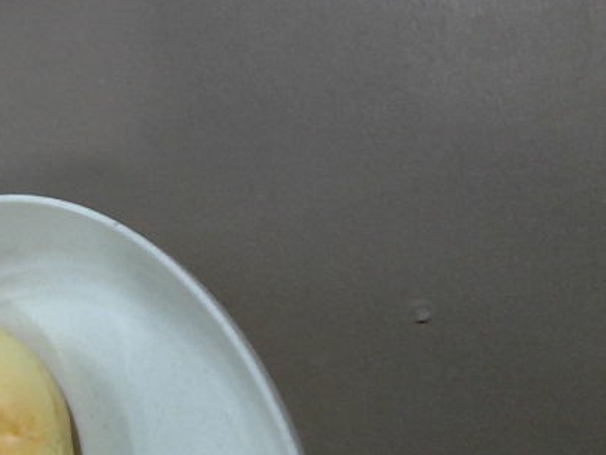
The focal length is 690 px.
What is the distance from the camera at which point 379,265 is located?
205mm

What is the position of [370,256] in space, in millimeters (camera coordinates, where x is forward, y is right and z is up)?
(206, 20, -9)

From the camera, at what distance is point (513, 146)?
200 millimetres

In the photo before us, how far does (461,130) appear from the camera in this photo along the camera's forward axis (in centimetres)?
20.4

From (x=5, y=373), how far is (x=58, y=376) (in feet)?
0.063

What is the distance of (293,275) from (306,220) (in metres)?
0.017

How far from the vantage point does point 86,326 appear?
0.664 feet

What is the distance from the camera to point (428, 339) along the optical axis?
199 millimetres

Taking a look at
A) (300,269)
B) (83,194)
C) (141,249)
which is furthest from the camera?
(83,194)

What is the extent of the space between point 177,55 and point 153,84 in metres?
0.012

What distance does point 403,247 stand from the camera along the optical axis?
0.204m

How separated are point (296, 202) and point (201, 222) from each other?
0.032 metres

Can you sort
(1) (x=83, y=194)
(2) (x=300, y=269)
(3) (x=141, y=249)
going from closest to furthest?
(3) (x=141, y=249)
(2) (x=300, y=269)
(1) (x=83, y=194)

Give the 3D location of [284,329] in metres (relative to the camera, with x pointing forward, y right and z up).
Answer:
(0.209, -0.006, -0.031)

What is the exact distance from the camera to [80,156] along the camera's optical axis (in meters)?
0.233

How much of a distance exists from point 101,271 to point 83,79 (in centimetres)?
7.8

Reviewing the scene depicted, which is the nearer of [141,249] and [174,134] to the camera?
[141,249]

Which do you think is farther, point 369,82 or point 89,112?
point 89,112

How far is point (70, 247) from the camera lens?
0.650 ft

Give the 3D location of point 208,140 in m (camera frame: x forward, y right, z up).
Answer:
(0.223, -0.031, 0.028)

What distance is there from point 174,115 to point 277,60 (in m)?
0.039

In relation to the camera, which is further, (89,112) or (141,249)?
(89,112)

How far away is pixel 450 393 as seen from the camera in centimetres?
19.6
